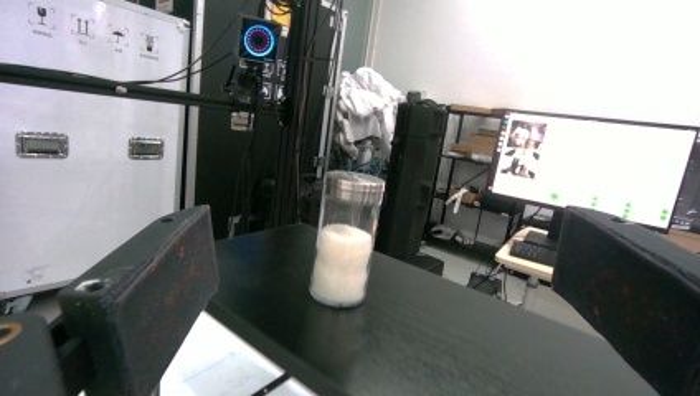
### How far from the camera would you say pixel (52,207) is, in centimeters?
149.6cm.

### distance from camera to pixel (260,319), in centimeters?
25.1cm.

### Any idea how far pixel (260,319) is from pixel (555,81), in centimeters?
303.0cm.

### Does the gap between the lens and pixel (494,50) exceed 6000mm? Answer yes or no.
No.

